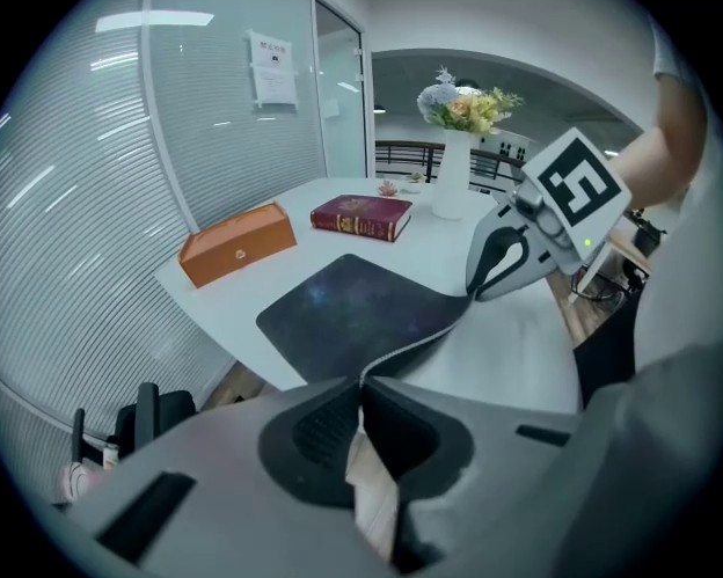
From the viewpoint of this photo, the spot at (459,336) is 199 mm away.
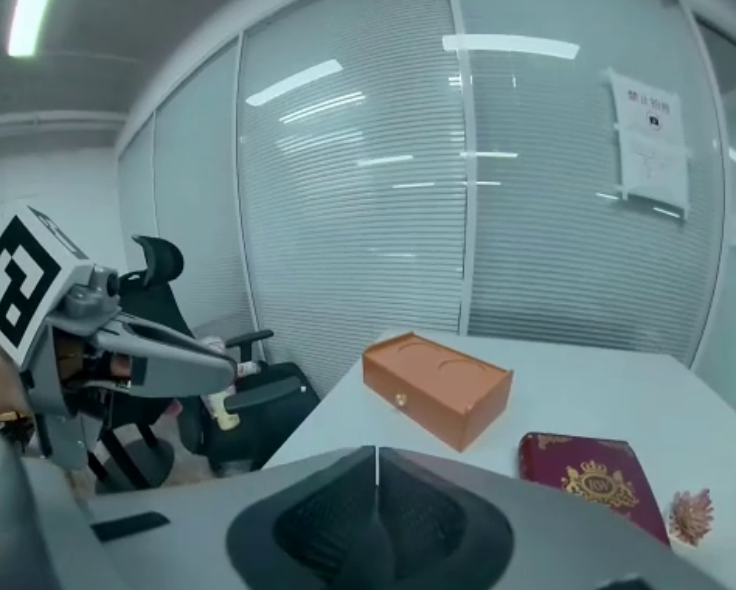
From the viewpoint of this photo, the spot at (530,171) is 668 mm away.
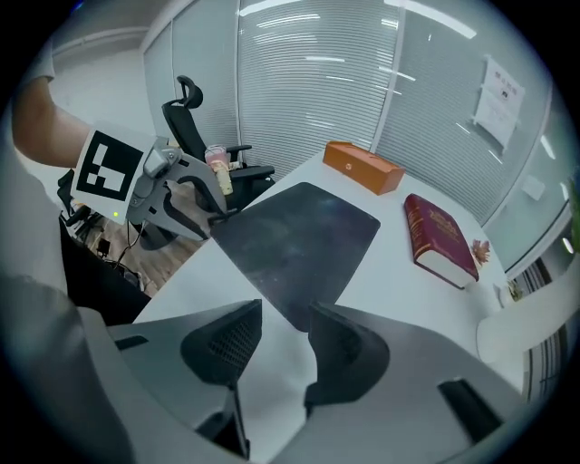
From the viewpoint of this photo, the spot at (179,304) is 127 mm away.
